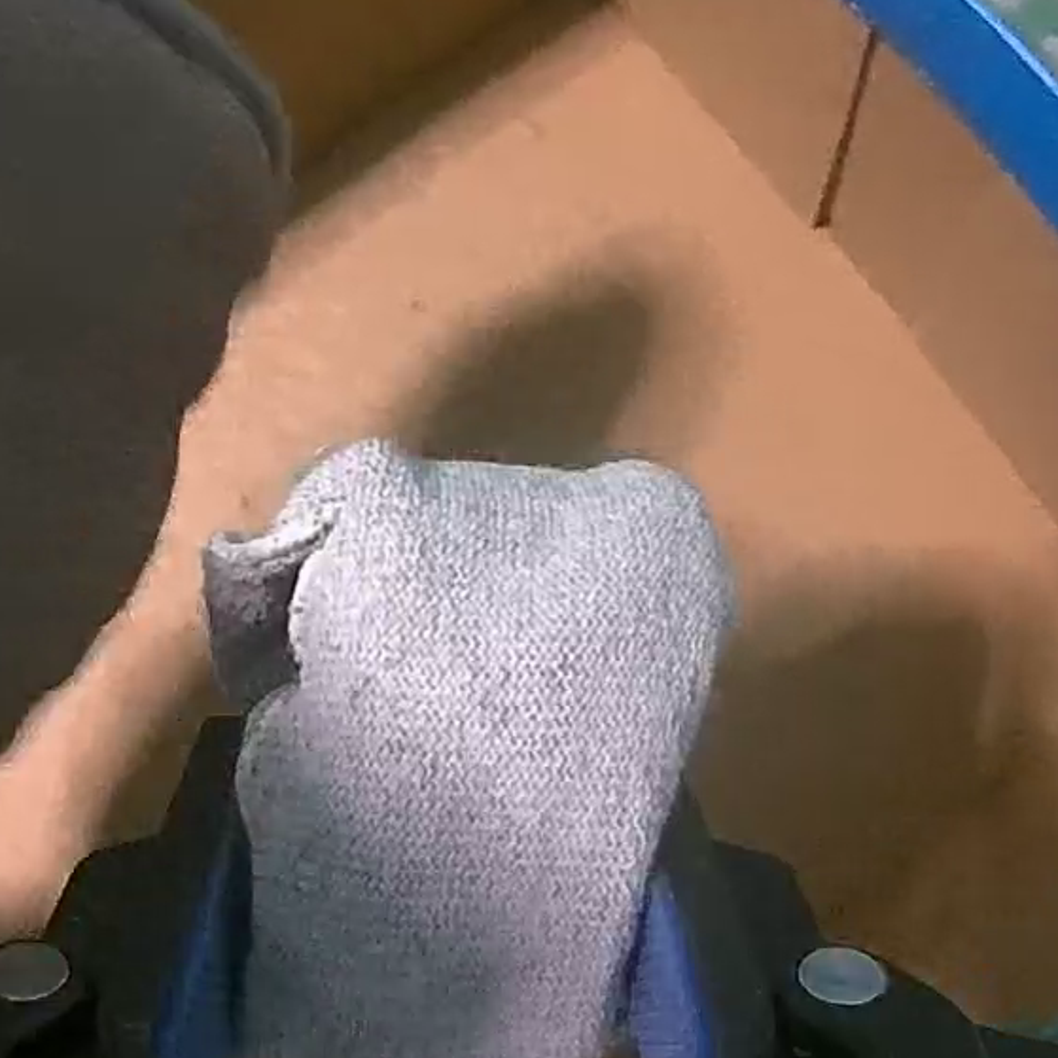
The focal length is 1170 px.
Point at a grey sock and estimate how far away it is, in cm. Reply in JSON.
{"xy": [466, 669], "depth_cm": 9.4}
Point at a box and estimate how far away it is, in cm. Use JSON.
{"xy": [676, 163], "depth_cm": 26.8}
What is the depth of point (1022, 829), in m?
0.186
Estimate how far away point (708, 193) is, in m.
0.265
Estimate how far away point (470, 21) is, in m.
0.274
